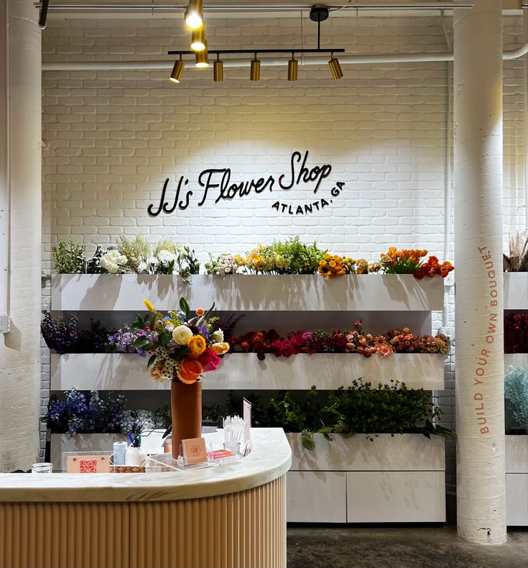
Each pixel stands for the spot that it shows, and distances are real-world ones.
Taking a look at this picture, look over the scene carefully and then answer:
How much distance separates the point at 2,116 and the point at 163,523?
3535 mm

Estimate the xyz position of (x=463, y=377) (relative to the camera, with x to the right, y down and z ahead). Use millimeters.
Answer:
(1600, 745, 4773)

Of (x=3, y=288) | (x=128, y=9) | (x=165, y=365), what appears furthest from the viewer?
(x=128, y=9)

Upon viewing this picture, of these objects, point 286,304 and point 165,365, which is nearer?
point 165,365

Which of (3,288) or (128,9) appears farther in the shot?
(128,9)

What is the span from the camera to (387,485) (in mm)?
4938

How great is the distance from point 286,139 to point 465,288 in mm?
2277

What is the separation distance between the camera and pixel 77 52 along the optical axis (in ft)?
19.3

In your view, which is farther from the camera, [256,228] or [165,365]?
[256,228]

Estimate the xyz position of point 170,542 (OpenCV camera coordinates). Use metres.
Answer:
(-0.39, 1.09, 2.51)

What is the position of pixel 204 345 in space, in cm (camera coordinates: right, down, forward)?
(-29, 30, 288)

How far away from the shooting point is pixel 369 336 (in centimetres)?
506

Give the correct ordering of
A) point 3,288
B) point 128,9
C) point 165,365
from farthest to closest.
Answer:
1. point 128,9
2. point 3,288
3. point 165,365

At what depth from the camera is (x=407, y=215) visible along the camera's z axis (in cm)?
580

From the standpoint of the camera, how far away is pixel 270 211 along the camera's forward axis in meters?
5.82

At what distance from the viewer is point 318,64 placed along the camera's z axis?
566 cm

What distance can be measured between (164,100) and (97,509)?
4366 mm

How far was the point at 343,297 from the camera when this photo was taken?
5.01m

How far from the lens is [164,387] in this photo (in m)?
5.03

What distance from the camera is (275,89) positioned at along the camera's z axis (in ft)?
19.2

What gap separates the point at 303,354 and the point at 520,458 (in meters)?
2.01

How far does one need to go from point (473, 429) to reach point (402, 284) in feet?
4.20

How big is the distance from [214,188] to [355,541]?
338 cm
